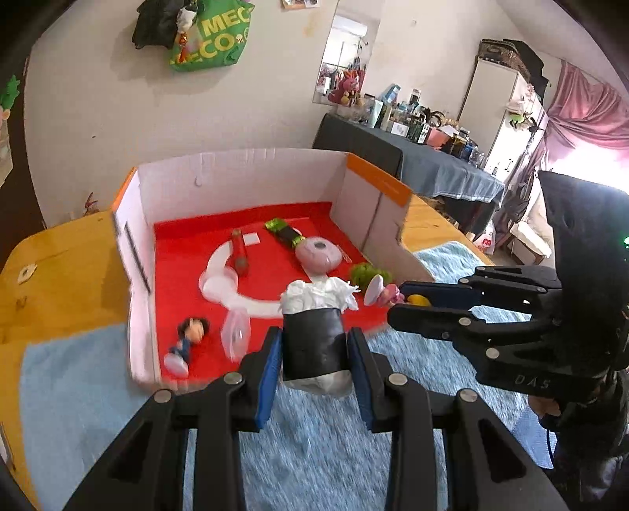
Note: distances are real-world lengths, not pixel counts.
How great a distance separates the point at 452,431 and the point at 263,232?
0.970ft

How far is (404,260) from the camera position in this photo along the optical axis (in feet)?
0.848

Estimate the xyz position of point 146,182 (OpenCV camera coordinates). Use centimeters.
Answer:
(-18.5, -9.9, 20.5)

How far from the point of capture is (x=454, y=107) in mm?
1352

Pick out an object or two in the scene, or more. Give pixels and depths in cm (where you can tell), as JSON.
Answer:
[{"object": "small dark-haired doll", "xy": [188, 340], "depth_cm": 16.6}, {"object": "pink round case", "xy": [318, 253], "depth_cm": 26.1}, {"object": "box", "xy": [243, 172], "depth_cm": 26.3}, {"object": "clear cup", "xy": [236, 333]}, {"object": "green-and-black wrapper", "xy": [284, 232], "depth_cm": 29.9}, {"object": "red tube", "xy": [239, 253], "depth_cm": 25.6}]

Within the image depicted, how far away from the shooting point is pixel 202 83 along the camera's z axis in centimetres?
78.2

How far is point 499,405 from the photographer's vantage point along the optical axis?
17.7cm

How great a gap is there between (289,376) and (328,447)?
0.093m

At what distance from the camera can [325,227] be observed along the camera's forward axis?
34.0 cm

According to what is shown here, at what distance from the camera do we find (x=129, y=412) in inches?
4.83

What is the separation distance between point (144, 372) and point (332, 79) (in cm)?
145.9

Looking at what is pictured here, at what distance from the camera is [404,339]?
0.230 metres

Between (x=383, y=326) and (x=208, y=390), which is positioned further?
(x=383, y=326)

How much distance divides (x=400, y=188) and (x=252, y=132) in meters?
1.146

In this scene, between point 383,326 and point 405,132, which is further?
point 405,132

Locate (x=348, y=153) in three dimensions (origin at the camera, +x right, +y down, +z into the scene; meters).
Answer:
(0.045, -0.162, 0.300)

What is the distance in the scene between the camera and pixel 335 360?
0.104 meters

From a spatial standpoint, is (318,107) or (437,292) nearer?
(437,292)
